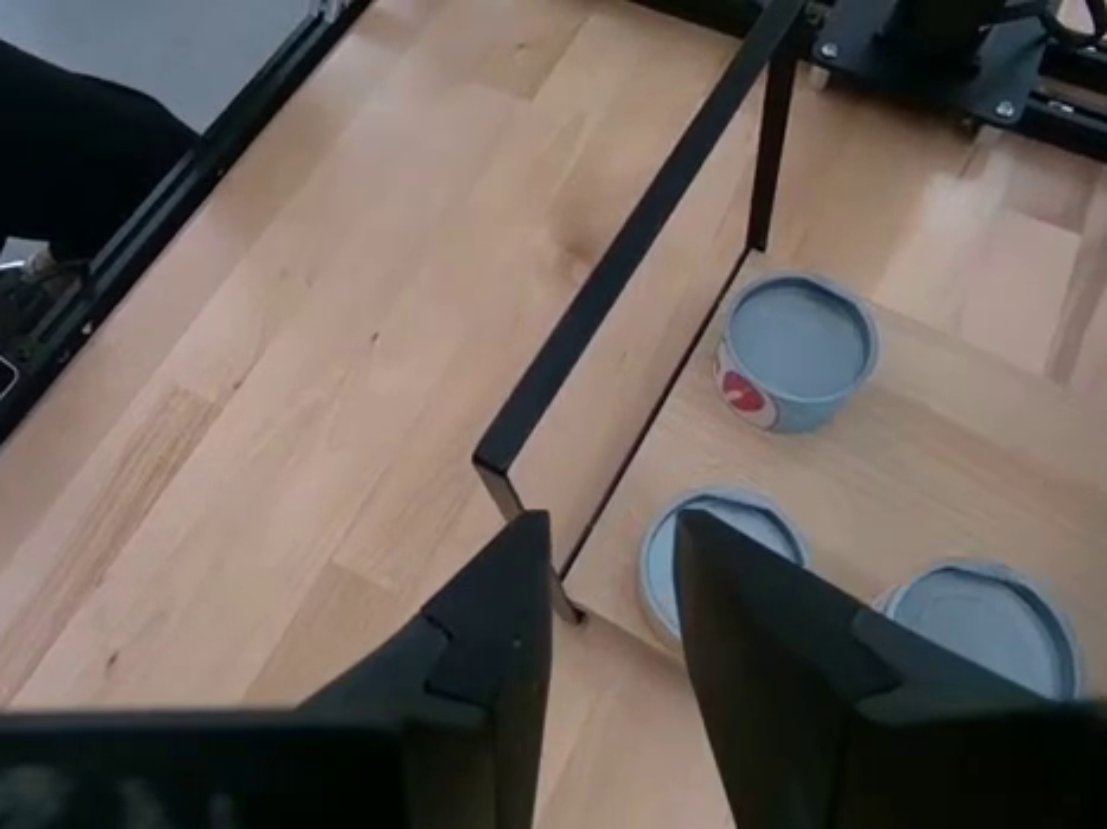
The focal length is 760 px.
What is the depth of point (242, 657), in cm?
34.6
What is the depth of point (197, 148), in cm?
45.8
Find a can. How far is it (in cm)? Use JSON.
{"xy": [968, 602], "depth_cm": 25.6}
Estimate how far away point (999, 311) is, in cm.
40.5
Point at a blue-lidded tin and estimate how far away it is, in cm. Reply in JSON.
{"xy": [800, 342], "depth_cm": 32.9}
